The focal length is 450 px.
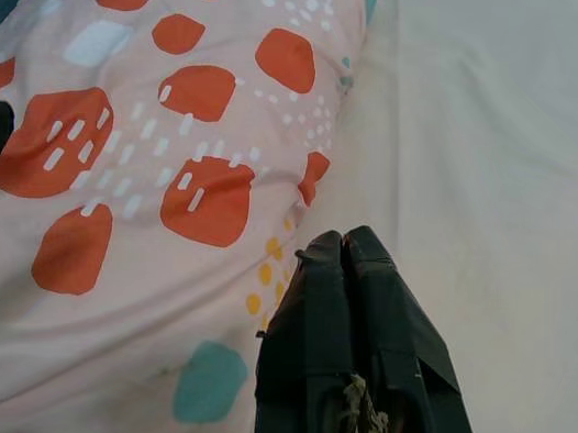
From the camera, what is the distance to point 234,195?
0.314 metres

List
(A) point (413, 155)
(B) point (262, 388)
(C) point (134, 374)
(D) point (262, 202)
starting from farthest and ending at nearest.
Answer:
(A) point (413, 155), (D) point (262, 202), (C) point (134, 374), (B) point (262, 388)

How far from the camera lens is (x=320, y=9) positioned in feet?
1.412

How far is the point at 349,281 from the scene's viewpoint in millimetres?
81

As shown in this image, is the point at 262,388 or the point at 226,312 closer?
the point at 262,388

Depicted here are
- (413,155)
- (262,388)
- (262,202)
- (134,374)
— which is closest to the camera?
(262,388)

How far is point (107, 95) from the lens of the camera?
0.313 meters

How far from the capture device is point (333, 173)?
0.444m

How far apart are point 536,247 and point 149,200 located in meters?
0.316

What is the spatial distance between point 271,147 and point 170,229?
3.88 inches

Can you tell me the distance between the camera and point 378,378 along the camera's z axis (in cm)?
6.4

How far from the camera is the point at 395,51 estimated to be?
53.6 centimetres

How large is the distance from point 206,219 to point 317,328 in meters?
0.240

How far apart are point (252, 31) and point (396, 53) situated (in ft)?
0.761

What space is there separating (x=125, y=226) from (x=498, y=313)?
0.287 m

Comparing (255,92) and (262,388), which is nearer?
(262,388)

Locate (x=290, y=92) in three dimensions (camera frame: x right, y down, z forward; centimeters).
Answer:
(0.1, -10.5, 37.0)

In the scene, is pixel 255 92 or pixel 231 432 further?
pixel 255 92

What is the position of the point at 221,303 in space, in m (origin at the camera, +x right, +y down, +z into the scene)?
(-0.044, 0.056, 0.289)

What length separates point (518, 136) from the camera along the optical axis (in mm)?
438

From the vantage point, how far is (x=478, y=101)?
471 mm

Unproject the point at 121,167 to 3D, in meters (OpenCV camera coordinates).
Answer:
(-0.115, -0.034, 0.304)

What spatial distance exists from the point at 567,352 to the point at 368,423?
33.7 centimetres
